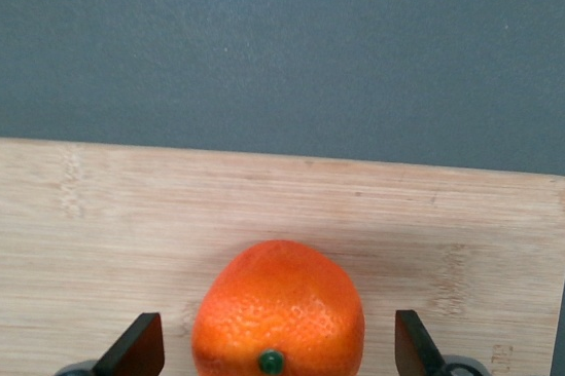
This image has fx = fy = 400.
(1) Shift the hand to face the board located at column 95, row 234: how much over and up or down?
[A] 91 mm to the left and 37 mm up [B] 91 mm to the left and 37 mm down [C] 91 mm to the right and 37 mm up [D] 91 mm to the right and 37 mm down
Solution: [A] 91 mm to the left and 37 mm up
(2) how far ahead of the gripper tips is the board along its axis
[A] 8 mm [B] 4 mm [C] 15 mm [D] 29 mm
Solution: [D] 29 mm
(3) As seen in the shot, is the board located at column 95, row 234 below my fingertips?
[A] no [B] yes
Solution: [A] no
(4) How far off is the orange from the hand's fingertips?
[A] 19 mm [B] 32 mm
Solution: [B] 32 mm
